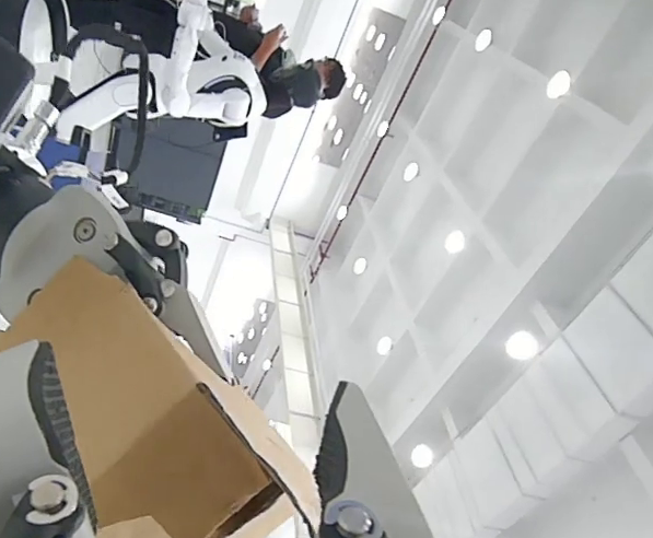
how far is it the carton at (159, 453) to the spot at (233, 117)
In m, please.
2.45 m
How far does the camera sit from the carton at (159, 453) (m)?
0.15 m
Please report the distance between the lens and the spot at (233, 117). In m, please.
2.46 m
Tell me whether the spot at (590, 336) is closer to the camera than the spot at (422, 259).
yes
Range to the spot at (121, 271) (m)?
0.22 m
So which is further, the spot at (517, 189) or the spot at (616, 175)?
the spot at (517, 189)
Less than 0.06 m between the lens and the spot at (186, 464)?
no
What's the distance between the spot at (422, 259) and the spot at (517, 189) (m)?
1.42 m
